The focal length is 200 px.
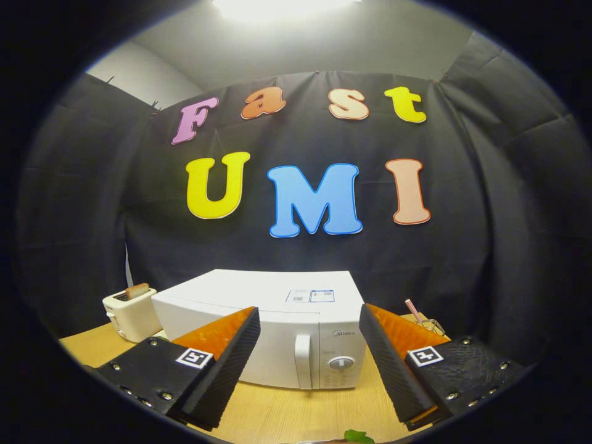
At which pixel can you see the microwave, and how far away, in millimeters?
(275, 336), 241 millimeters

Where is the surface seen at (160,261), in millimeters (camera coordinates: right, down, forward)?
(-630, 196, 760)

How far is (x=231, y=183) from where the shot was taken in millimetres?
728

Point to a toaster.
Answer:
(130, 314)

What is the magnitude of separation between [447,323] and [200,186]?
46.27 inches

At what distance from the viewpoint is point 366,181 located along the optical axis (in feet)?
2.127

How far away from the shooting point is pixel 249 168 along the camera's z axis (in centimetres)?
72.3

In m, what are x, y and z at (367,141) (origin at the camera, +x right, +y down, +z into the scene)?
(0.256, -0.345, 0.660)

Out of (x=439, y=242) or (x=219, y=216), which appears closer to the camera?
(x=439, y=242)

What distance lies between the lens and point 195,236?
29.01 inches

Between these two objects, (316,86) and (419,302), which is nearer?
(419,302)

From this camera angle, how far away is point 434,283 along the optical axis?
1.858ft

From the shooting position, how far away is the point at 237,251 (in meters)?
0.704

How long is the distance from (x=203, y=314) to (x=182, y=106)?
3.954 ft

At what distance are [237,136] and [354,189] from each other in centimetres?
53.2

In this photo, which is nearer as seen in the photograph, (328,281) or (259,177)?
(328,281)

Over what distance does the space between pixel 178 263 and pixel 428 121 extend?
1.274 m

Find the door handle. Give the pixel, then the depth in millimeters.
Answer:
(303, 361), 212 millimeters

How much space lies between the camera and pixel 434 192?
0.601m

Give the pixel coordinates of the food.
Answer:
(358,436)

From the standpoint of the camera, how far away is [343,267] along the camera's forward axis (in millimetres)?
640
